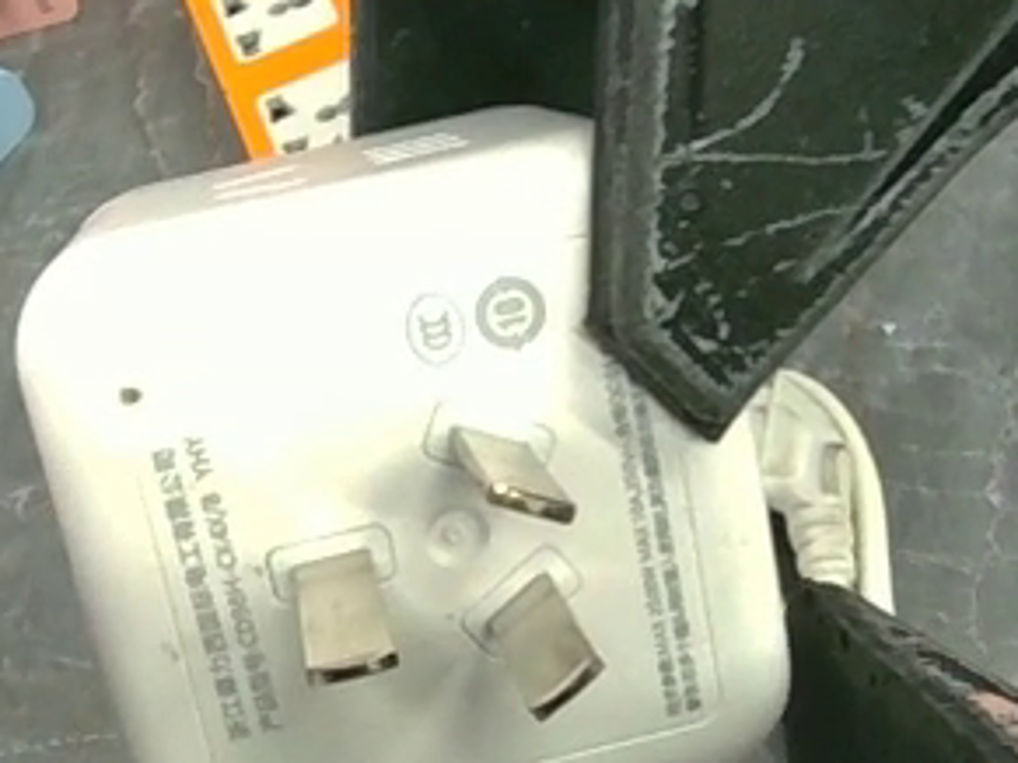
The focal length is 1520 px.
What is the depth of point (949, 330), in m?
0.402
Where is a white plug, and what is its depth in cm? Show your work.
Position in the image: (428, 579)
Endpoints: (75, 574), (667, 416)
Apparent size = √((667 − 75)² + (574 − 416)²) = 613 px
Physical size ≈ 4.8 cm
Distance from the camera = focal length × physical size ÷ apparent size = 1520 × 4.8 ÷ 613 = 11.9 cm
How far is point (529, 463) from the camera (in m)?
0.116
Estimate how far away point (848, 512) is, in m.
0.353
